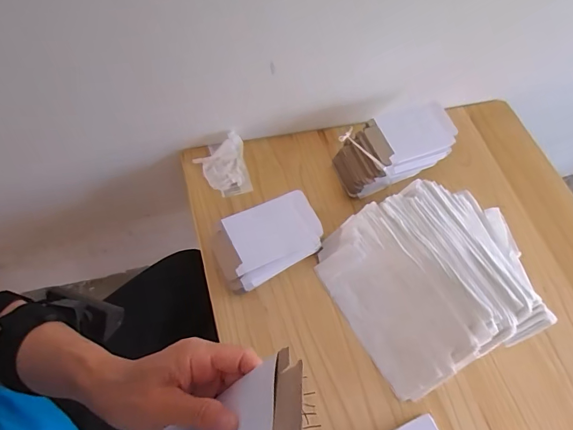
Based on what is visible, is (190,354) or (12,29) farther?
(12,29)

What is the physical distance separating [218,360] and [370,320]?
15.54 inches

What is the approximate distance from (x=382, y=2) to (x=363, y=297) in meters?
0.50

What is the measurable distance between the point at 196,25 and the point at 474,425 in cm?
68.9

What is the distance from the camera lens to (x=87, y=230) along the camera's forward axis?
935 millimetres

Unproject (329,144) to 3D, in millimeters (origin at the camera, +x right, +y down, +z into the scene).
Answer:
(87, -143, 805)

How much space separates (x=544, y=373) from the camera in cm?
61.2

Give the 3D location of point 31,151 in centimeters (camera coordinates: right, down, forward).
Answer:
(-46.3, -11.6, 72.1)

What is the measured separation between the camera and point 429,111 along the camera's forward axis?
0.73 m

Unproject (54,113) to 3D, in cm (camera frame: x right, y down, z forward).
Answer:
(-39.4, -17.3, 67.4)

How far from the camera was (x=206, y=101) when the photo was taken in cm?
69.7

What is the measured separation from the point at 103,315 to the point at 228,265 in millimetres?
269

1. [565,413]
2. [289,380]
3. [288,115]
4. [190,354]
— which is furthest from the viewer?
[288,115]

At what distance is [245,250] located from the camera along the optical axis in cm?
63.5

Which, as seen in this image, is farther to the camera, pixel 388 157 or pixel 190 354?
pixel 388 157

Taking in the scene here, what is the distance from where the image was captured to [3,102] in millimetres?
616

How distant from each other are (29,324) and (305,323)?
40.7cm

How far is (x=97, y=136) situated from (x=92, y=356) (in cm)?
53.6

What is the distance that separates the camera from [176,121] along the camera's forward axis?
28.68 inches

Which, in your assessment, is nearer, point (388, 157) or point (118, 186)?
point (388, 157)

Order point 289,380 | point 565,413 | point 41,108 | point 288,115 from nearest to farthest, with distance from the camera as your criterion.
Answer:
point 289,380, point 565,413, point 41,108, point 288,115

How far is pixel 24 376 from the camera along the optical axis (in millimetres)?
302

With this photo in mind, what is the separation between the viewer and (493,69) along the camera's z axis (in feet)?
2.98
